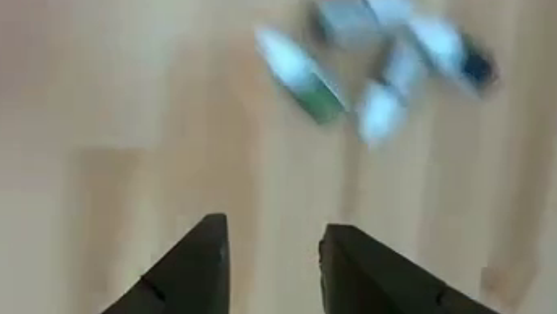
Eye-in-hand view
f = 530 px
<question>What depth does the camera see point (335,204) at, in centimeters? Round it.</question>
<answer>27 centimeters</answer>
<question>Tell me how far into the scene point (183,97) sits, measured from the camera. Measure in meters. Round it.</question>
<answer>0.23 meters</answer>
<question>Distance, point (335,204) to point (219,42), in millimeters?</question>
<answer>100 millimeters</answer>
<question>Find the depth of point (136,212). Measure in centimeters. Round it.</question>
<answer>24 centimeters</answer>
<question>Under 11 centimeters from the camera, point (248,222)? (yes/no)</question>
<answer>No</answer>
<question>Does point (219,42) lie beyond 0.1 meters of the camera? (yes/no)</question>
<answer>Yes</answer>
